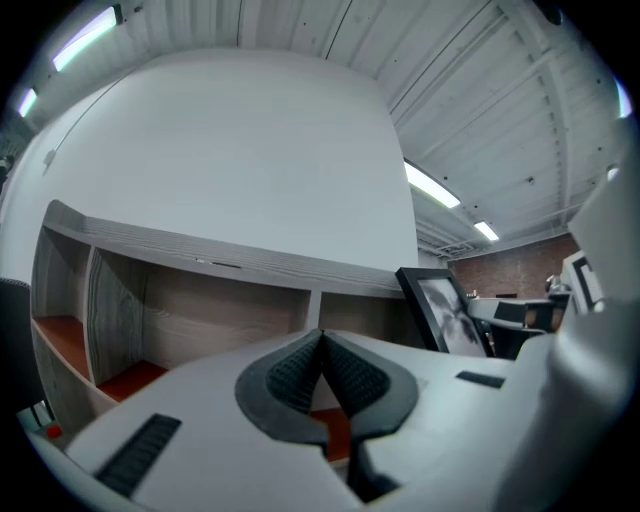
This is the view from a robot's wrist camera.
How far apart are the spot at pixel (448, 304) and the spot at pixel (231, 180) in real space, point to point?
1) 1979 mm
2) 923 mm
3) 431 mm
Answer:
3) 431 mm
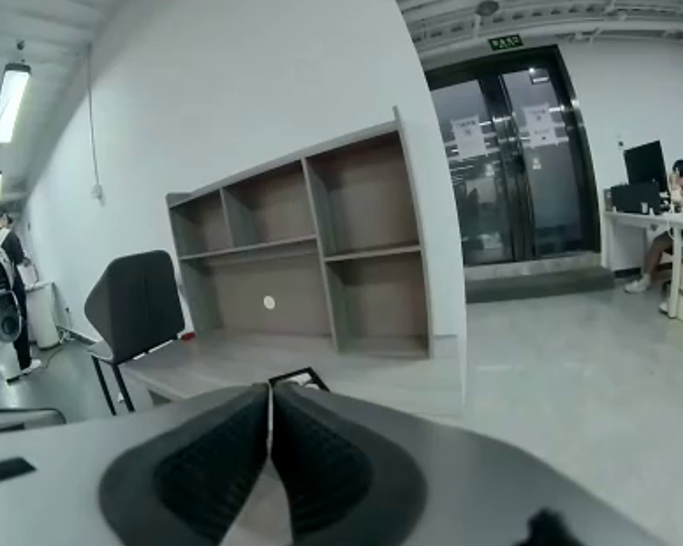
How far apart are the spot at pixel (425, 390) and the spot at pixel (120, 213) in real space, point to point?
1) 1722 mm
2) 938 mm
3) 3161 mm
Answer:
1) 1722 mm
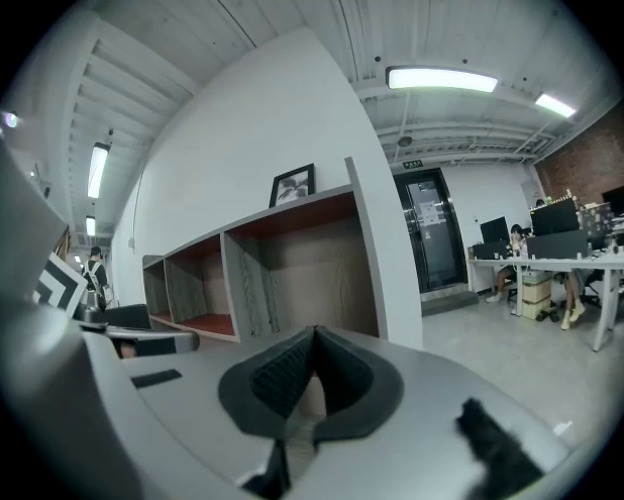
How far apart are the spot at pixel (400, 138) and the spot at pixel (271, 251) in real space, point to point?
1) 7500 mm
2) 4118 mm
3) 2261 mm
Answer:
3) 2261 mm
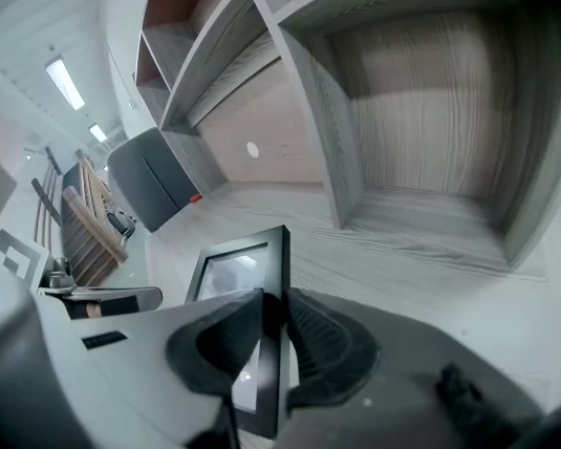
How far apart are the spot at pixel (288, 257) and the spot at pixel (286, 137) in real space, point to point?
1) 208 mm
2) 303 mm
Answer:
2) 303 mm
